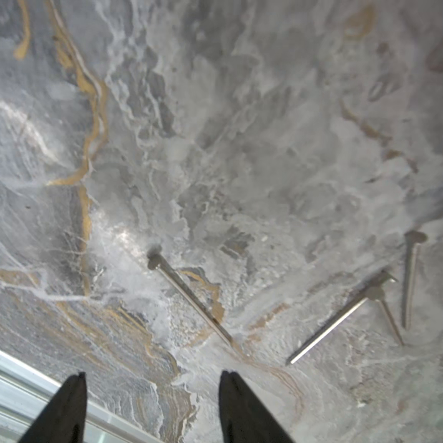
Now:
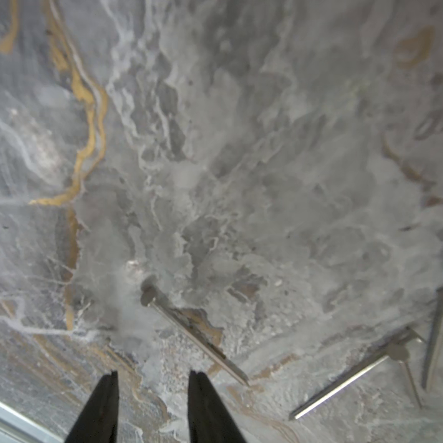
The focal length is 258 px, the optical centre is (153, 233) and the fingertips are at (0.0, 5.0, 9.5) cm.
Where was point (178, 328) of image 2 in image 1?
[180, 290]
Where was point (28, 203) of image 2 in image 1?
[46, 184]
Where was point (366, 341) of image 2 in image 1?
[347, 286]
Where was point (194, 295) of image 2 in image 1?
[192, 255]
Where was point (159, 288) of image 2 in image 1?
[162, 254]
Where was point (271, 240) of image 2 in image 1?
[254, 200]
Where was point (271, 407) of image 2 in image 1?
[268, 354]
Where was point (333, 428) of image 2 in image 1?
[327, 371]
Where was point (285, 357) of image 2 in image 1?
[277, 306]
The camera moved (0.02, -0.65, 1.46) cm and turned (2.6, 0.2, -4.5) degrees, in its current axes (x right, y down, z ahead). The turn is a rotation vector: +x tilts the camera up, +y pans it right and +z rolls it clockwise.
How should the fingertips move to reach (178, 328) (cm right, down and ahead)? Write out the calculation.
Same point in image 1: (180, 290)
Lens distortion: small, but non-square pixels can throw off triangulation
Estimated depth ≈ 10.6 cm
Right of the camera ≈ 1.0 cm
Down from the camera ≈ 3.6 cm
Offset = (right, down, depth) − fingertips = (1.0, 3.6, 10.6) − (0.0, 5.0, 9.5) = (1.0, -1.4, 1.1) cm
Between the fingers? no
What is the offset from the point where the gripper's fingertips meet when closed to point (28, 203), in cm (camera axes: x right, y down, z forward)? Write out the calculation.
Same point in image 1: (46, 184)
Lens distortion: small
Without the rotation = (46, 184) rotated by (-2.6, -0.2, 4.5) degrees = (50, 188)
Parallax in x = 50 − 28 = 22 px
Pixels from centre = 50 − 153 = -103 px
Depth = (focal length × move right − pixels from centre × move ahead) / parallax = (258 × 0.02 − (-103) × 1.46) / 22 = (5.16 − (-150.38)) / 22 = 155.54 / 22 = 7.1 cm
Right of the camera = (x − centre x) × depth / focal length = (28 − 153) × 7.1 / 258 = -3.4 cm
Down from the camera = (y − centre y) × depth / focal length = (203 − 233) × 7.1 / 258 = -0.8 cm
Offset = (right, down, depth) − fingertips = (-3.4, -0.8, 7.1) − (0.0, 5.0, 9.5) = (-3.4, -5.8, -2.4) cm
Between the fingers? no
